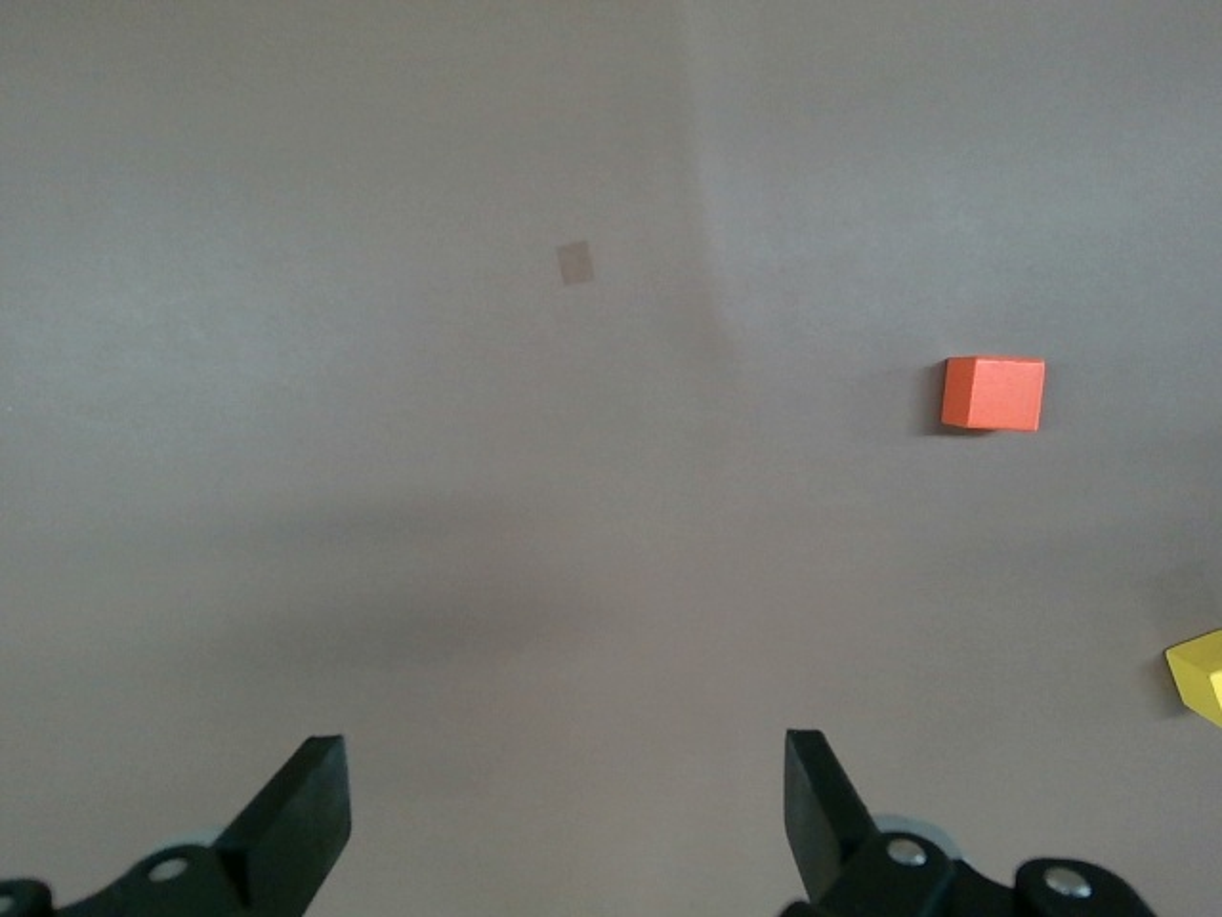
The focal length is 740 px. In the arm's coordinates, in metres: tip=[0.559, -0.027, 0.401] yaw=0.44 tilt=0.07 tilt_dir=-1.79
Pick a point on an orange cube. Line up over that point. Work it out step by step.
Orange cube: at (993, 394)
Where the gripper would land: (627, 471)
Error right in the picture ≈ 0.252 m
Error up in the picture ≈ 0.057 m
Picture right, in the arm's axes = (cos(yaw), sin(yaw)) = (cos(0.44), sin(0.44)) = (0.905, 0.426)
Picture up, in the arm's axes = (-sin(yaw), cos(yaw)) = (-0.426, 0.905)
Move = error right × picture right + error up × picture up = 0.252 × (0.905, 0.426) + 0.057 × (-0.426, 0.905) = (0.204, 0.159) m
New position = tip + move = (0.559, -0.027) + (0.204, 0.159) = (0.763, 0.132) m
Length of the move = √(0.204² + 0.159²) = 0.259 m
Lined up before the move (within 0.02 m)? 0.259 ≥ 0.02, so no
